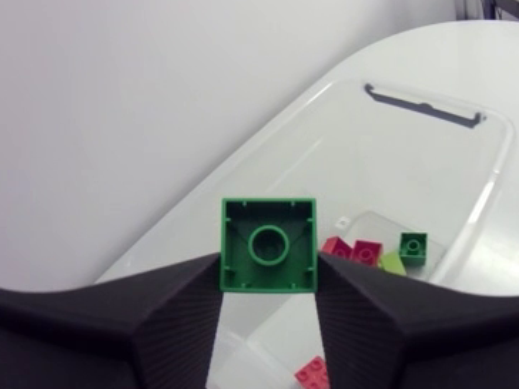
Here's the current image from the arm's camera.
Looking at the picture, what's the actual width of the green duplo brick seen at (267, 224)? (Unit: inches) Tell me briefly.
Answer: Probably around 1.2 inches.
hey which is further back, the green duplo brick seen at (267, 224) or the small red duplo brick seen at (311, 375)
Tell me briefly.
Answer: The farther one is the small red duplo brick.
